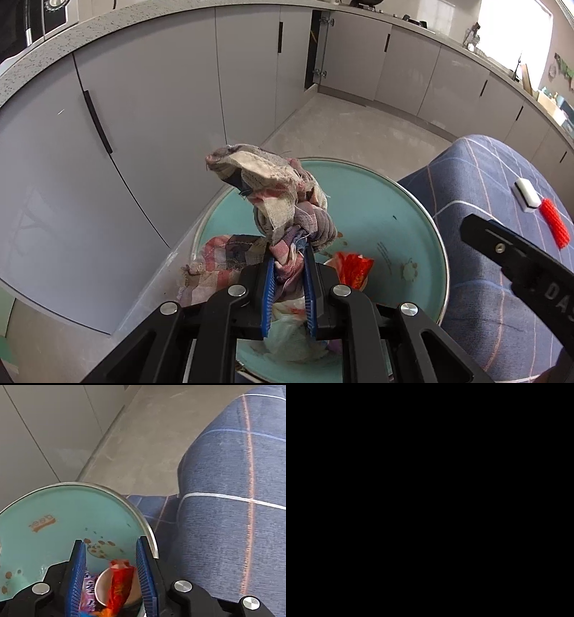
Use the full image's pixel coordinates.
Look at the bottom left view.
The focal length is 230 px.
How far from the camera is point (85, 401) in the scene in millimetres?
961

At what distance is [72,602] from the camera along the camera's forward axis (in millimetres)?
76

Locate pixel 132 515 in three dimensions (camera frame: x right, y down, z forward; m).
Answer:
(-0.010, 0.013, 0.215)

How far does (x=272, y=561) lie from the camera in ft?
0.47

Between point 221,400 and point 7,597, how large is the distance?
1.53 metres

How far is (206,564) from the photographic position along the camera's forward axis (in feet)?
0.50

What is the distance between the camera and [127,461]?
1.15 metres

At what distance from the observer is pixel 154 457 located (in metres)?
1.14

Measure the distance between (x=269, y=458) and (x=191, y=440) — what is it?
1.02m

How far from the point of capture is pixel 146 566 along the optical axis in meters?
0.10

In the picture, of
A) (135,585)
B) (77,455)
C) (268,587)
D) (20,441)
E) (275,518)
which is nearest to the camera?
(268,587)

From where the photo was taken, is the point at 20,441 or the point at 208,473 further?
the point at 20,441

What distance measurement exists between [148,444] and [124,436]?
0.17 m

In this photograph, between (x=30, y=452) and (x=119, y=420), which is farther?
(x=119, y=420)

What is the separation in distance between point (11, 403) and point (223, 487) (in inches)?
26.70

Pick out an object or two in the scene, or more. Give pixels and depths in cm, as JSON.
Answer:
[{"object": "red wrapper", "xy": [120, 588], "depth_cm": 26.8}, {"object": "teal bin", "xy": [51, 526], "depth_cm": 29.8}, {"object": "cup", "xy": [101, 588], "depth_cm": 30.9}]

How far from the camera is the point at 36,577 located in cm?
31.5

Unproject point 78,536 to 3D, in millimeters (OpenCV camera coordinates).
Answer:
(-94, 54, 329)
